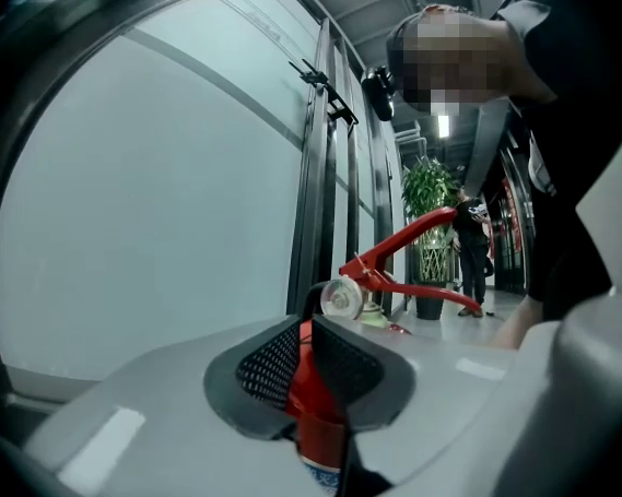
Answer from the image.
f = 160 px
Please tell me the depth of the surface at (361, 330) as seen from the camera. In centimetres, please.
8
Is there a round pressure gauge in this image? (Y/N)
Y.
